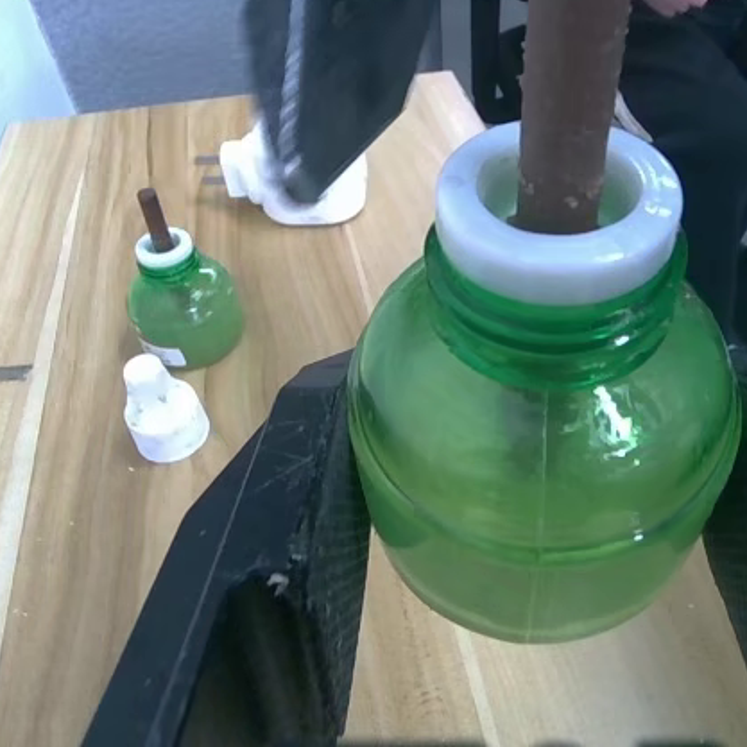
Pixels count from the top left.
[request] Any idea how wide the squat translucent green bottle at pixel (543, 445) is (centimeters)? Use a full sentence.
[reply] The squat translucent green bottle at pixel (543, 445) is roughly 4.0 centimeters across.
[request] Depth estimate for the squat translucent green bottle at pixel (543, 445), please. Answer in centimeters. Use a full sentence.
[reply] The squat translucent green bottle at pixel (543, 445) sits 6.3 centimeters from the camera.
